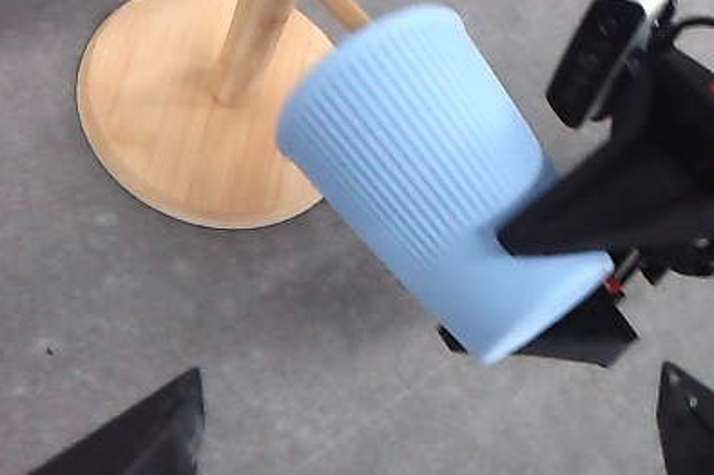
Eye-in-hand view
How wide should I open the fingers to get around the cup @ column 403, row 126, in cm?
6.6
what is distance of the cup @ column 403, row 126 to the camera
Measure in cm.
25.0
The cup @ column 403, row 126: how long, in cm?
11.0
